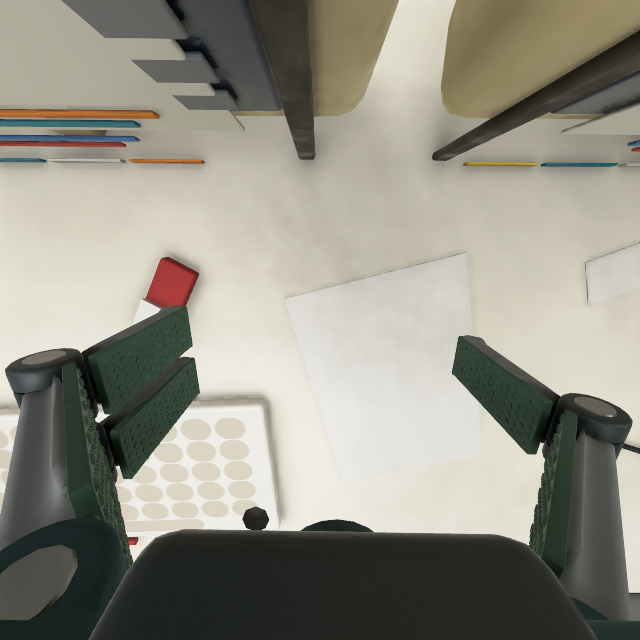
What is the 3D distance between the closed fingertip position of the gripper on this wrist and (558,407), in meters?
0.113

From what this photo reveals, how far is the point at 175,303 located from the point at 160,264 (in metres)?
0.056

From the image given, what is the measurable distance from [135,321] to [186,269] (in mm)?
107

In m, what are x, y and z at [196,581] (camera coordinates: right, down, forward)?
(-0.008, 0.017, 0.018)

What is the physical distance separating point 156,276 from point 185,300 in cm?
4.8

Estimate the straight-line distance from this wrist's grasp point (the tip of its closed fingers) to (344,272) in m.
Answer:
0.244

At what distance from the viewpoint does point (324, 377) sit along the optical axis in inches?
17.89

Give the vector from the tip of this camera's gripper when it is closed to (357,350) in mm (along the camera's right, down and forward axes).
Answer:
(57, 27, 264)

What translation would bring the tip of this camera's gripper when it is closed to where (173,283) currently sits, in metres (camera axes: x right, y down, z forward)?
(-0.206, -0.072, 0.209)

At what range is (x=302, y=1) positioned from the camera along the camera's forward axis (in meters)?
0.099

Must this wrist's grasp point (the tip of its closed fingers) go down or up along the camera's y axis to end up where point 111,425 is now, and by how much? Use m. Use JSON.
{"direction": "down", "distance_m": 0.025}

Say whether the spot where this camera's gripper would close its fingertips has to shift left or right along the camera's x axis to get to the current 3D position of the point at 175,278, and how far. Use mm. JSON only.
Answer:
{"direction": "left", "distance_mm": 202}

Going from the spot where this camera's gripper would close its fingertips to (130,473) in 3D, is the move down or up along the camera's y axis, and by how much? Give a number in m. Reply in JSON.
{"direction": "down", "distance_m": 0.046}

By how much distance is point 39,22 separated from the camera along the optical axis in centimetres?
10.3

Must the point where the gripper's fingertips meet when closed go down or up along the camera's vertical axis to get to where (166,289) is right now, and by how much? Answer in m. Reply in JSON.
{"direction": "up", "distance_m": 0.064}

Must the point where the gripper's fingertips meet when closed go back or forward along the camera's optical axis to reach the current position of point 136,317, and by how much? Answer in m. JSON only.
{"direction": "forward", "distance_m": 0.217}

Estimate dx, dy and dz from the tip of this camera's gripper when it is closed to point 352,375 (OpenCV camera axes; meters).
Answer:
(0.051, 0.070, 0.279)

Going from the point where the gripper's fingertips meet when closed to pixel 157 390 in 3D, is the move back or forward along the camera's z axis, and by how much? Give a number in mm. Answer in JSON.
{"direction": "back", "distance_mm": 34}

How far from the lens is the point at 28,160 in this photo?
0.341 meters

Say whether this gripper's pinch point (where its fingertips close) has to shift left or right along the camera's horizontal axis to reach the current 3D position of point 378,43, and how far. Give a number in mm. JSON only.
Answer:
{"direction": "right", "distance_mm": 29}
